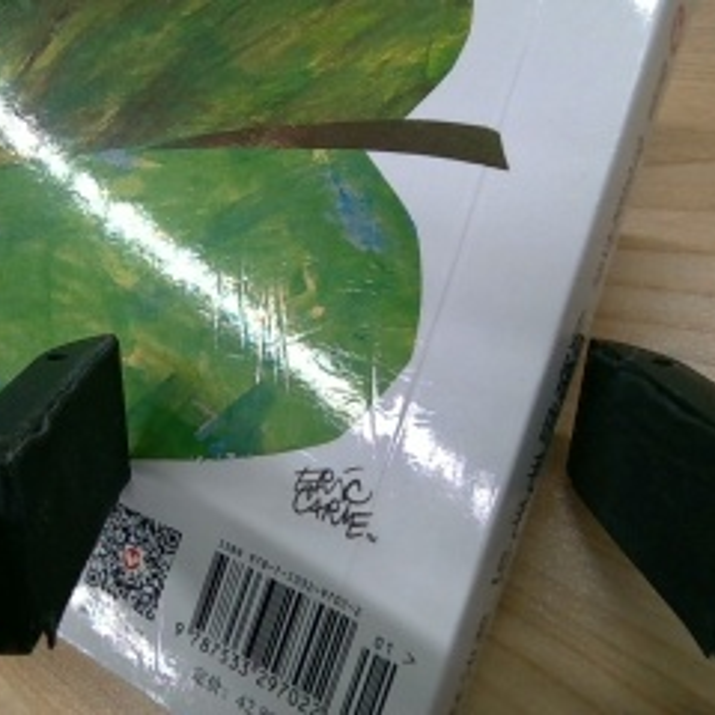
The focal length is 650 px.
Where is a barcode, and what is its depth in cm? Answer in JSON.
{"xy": [257, 615], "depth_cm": 8.2}
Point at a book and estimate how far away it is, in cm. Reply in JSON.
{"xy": [296, 186], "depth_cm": 9.1}
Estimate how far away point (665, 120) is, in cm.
13.5
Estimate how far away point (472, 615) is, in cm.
8.4
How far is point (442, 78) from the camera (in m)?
0.088
